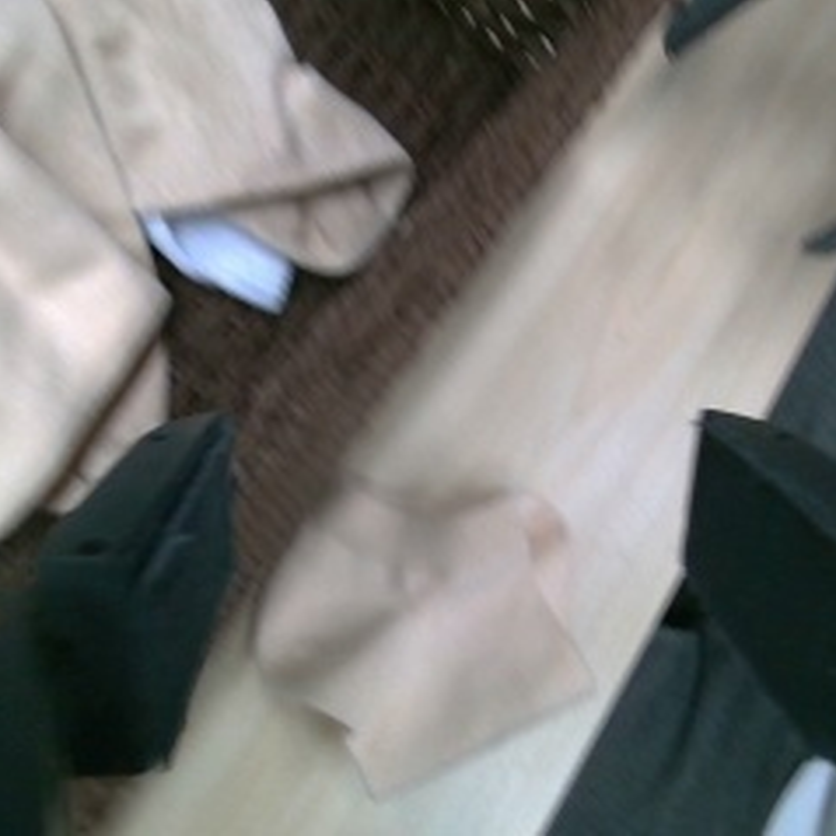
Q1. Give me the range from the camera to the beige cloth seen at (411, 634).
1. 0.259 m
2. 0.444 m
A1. 1. 0.259 m

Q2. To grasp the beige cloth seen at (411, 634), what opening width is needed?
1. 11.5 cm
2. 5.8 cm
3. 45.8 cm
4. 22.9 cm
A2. 1. 11.5 cm

